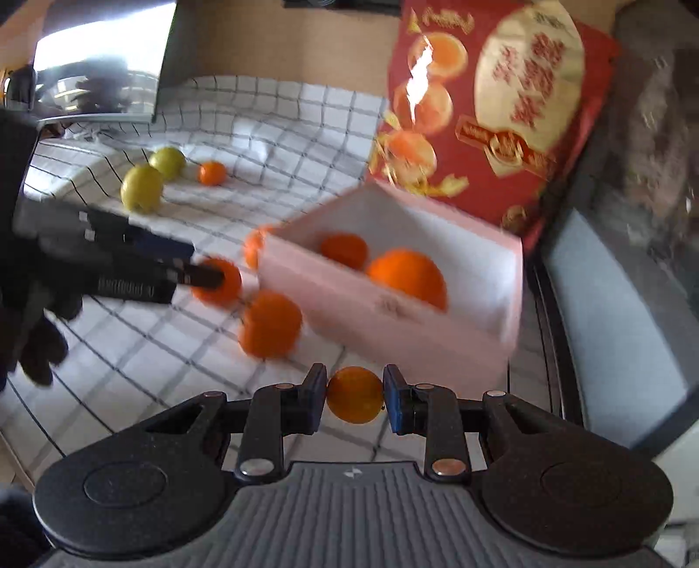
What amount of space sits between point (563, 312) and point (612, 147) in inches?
9.34

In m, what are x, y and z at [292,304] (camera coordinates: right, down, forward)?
(-0.041, 0.006, 0.219)

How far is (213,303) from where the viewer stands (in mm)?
239

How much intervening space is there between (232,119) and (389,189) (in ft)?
1.025

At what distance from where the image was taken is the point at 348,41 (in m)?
0.391

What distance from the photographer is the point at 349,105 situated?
44.8 cm

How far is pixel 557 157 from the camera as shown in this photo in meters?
0.284

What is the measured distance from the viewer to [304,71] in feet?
1.443

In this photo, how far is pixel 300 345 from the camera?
0.246 m

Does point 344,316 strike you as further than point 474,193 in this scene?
No

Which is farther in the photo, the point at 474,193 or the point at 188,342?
the point at 474,193

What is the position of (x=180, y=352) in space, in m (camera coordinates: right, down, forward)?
(-0.127, 0.042, 0.214)

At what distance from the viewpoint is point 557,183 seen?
0.305 m

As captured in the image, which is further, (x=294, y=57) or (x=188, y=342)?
(x=294, y=57)

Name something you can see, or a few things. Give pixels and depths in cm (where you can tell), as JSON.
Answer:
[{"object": "small mandarin", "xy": [354, 393], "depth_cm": 12.3}, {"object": "box", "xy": [393, 315], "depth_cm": 21.3}, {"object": "dark screen", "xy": [101, 65]}]

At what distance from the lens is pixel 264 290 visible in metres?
0.262

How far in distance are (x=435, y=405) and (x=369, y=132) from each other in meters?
0.473

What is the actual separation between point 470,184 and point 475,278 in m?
0.112
